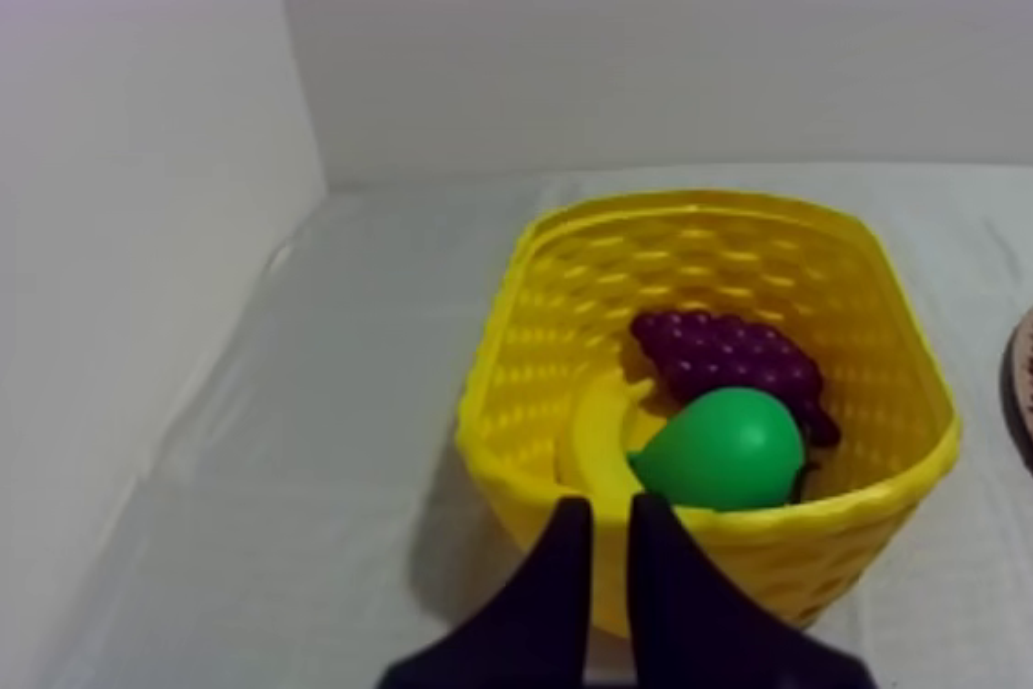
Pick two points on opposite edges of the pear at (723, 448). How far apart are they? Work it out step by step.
Real span ~ 7.7 cm
Edges: (641, 448), (804, 448)
Span in pixels = 804 - 641 = 163 px
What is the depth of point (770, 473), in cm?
30.1
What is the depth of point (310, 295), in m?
0.58
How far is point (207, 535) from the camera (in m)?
0.37
